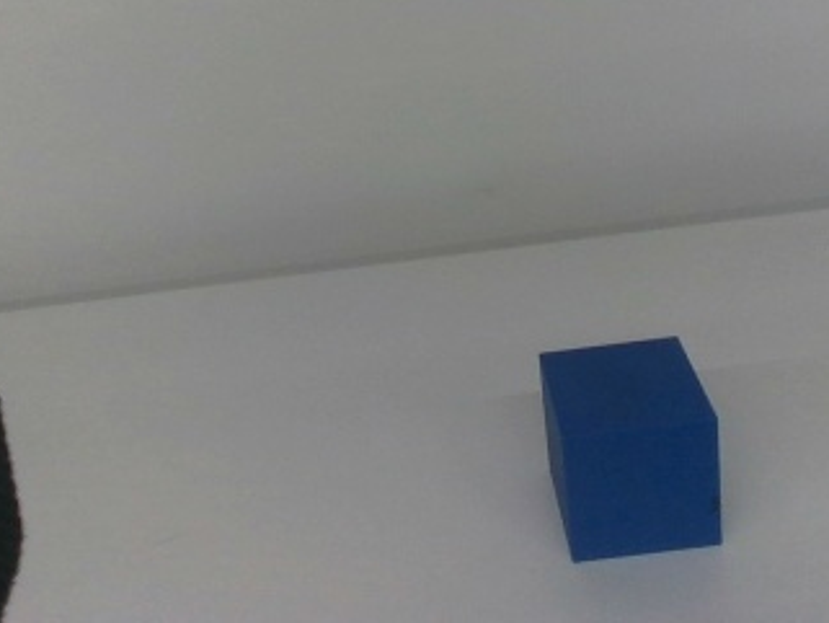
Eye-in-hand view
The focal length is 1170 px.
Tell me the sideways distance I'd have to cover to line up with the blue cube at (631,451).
right: 62 millimeters
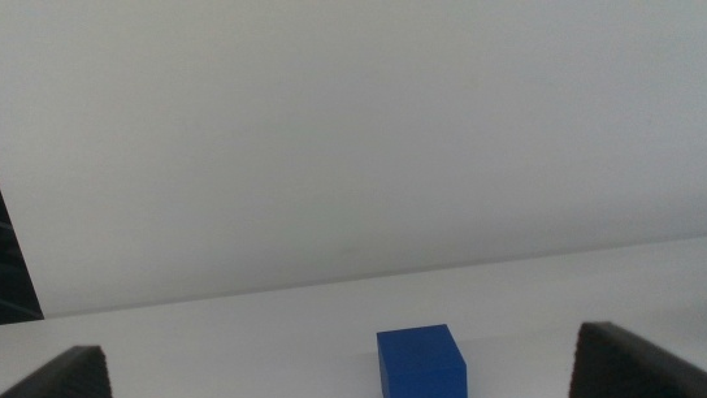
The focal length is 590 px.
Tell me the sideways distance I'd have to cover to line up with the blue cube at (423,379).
right: 62 millimeters
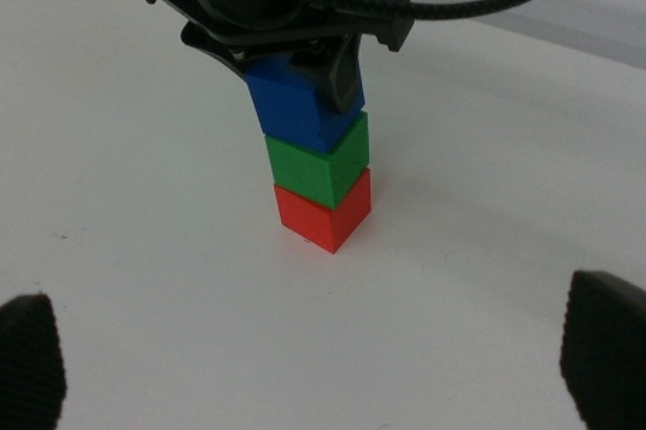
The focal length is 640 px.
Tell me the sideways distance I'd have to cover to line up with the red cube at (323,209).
right: 17 millimeters
